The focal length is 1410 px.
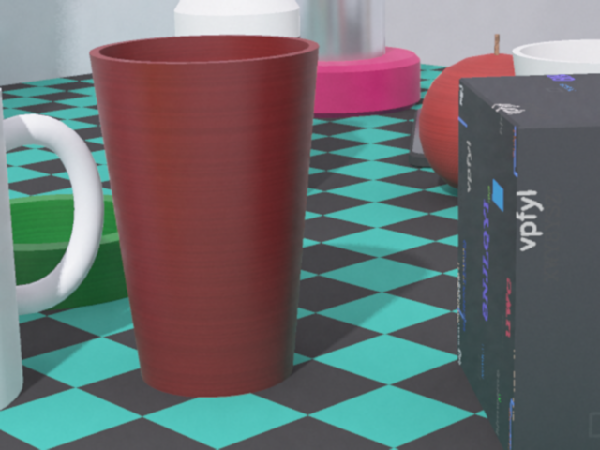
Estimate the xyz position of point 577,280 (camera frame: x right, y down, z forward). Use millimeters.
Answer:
(75, 15, 380)

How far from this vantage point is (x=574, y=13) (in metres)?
4.049

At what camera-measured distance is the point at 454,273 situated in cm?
58.1

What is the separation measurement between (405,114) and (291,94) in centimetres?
52.5

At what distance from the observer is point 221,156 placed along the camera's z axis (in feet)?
1.391

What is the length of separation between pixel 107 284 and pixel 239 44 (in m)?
0.123

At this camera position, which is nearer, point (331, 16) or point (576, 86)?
point (576, 86)

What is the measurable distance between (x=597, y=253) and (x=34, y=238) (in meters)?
0.314

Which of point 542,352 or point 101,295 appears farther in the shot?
point 101,295

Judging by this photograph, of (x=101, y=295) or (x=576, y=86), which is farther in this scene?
(x=101, y=295)

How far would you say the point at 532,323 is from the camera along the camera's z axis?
0.382m

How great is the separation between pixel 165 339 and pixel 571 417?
0.133m

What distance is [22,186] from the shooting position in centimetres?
76.1

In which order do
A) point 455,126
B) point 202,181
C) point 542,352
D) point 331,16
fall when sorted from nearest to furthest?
point 542,352
point 202,181
point 455,126
point 331,16

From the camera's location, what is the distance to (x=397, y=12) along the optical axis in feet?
12.505

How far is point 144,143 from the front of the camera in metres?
0.427

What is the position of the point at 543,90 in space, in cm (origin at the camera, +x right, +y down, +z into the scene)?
(7.3, -4.0, 42.4)

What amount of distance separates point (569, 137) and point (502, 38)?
3.665 m

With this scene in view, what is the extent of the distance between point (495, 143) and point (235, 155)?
7.9 centimetres

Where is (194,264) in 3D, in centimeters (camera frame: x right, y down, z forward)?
(-3.3, 1.2, 43.6)

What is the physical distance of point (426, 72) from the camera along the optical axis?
113.8cm

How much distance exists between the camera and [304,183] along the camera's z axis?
45.0 centimetres

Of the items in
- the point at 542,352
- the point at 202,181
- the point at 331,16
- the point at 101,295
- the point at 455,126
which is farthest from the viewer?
the point at 331,16
